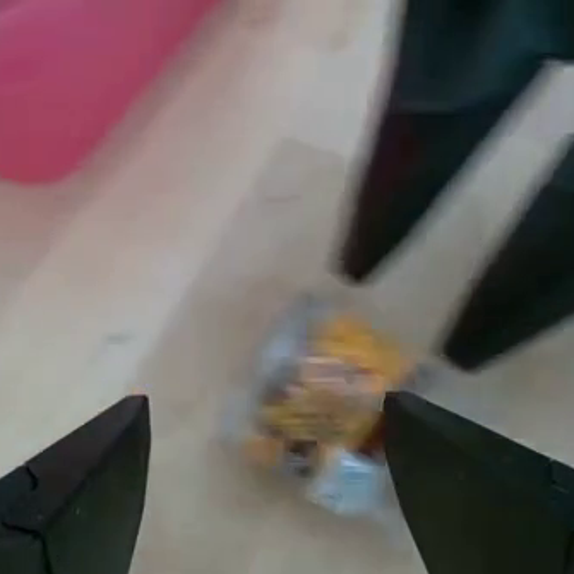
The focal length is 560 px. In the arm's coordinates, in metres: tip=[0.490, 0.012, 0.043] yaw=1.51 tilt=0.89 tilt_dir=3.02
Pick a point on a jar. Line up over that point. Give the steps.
Jar: at (319, 403)
Going straight down, the gripper lands at: (238, 469)
Offset right in the picture ≈ 0.013 m
Offset up in the picture ≈ 0.004 m
Picture right, in the arm's axes = (cos(yaw), sin(yaw)) = (cos(1.51), sin(1.51)) = (0.061, 0.998)
Picture up, in the arm's axes = (-sin(yaw), cos(yaw)) = (-0.998, 0.061)
Move = offset right × picture right + offset up × picture up = 0.013 × (0.061, 0.998) + 0.004 × (-0.998, 0.061) = (-0.003, 0.013) m
Target = tip + move = (0.490, 0.012) + (-0.003, 0.013) = (0.487, 0.025) m
Distance to move = √((-0.003)² + 0.013²) = 0.013 m
Lined up before the move (within 0.02 m)? 0.013 < 0.02, so yes
